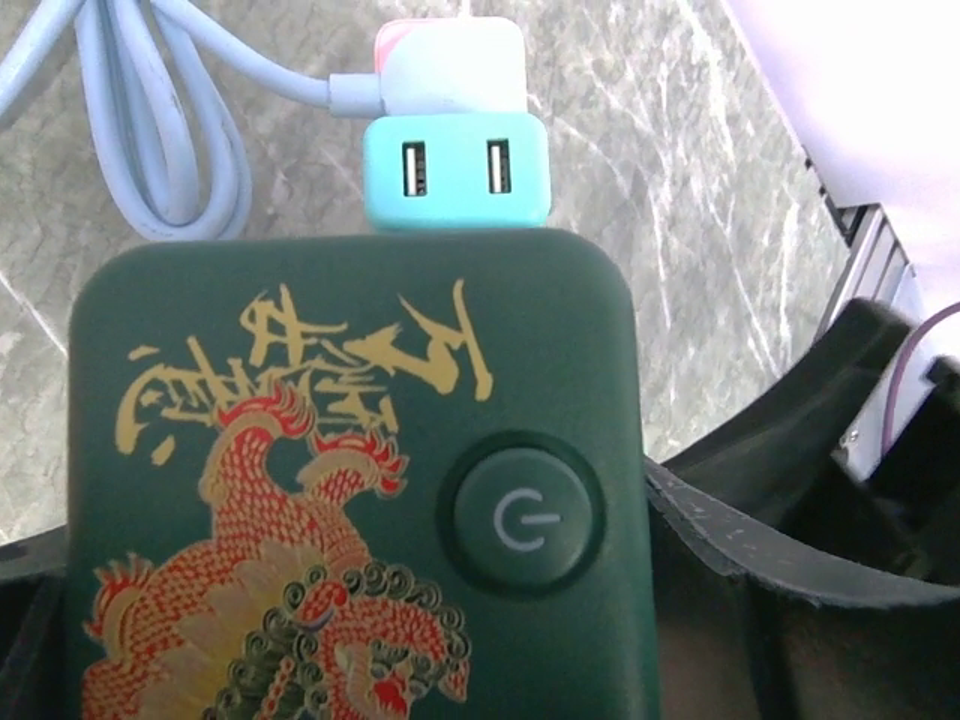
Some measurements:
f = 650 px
Not the length, the width: how wide is the power button? I need it in millimetres. 15
please estimate depth for the power button
I need it in millimetres. 67
Judging from the image, how far is the teal USB adaptor located at (456, 171) from the power button located at (524, 519)? I need it in millimetres. 73
